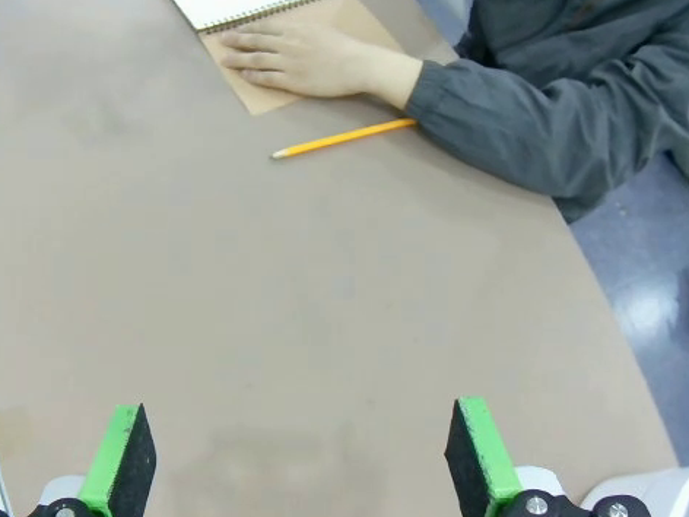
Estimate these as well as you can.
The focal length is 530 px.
**Question:** the depth at pixel x=248, y=175 in meters? Roughly is fine.
**Answer:** 0.50 meters

**Question:** Depth-wise, how much farther is pixel x=489, y=227 than pixel x=221, y=422 in meters? Roughly is fine.
**Answer:** 0.11 meters

**Question:** What's the distance to pixel x=516, y=70 from the camera position in meters? Roughly is fine.
**Answer:** 0.61 meters

**Question:** closer one? pixel x=209, y=484 / pixel x=625, y=165
**Answer:** pixel x=209, y=484

**Question:** Can you tell how far pixel x=91, y=491 is from the camera in meters? Roughly is fine.
**Answer:** 0.09 meters

**Question:** Distance between pixel x=248, y=175 and pixel x=209, y=484 please
Give it in meters. Roughly is fine.
**Answer:** 0.28 meters

